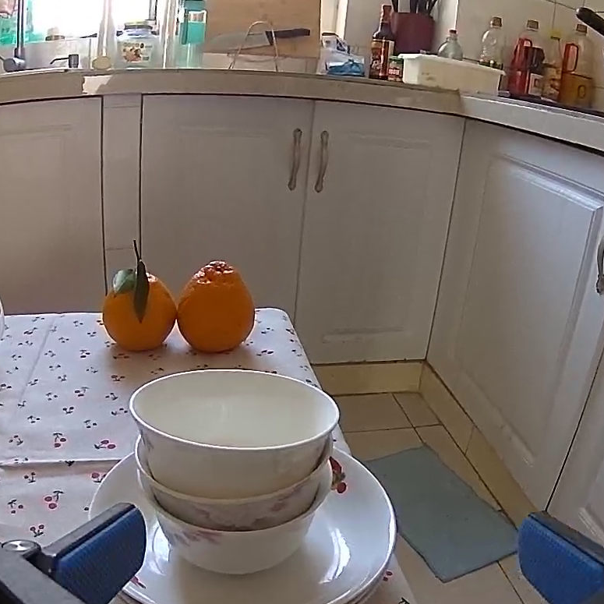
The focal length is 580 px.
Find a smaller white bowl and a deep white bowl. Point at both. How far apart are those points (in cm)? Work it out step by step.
Smaller white bowl: pixel (234, 552), depth ≈ 28.5 cm
Deep white bowl: pixel (221, 408), depth ≈ 33.1 cm
Gap in the image plane ≈ 7.3 cm
Depth gap = 33.1 − 28.5 = 4.6 cm
Total distance = √(gap in the image plane² + depth gap²) = √(7.3² + 4.6²) = 8.6 cm
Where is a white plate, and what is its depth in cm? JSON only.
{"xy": [343, 556], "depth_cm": 32.4}
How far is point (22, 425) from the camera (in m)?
0.44
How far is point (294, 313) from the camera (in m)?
1.43
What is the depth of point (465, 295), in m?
1.36
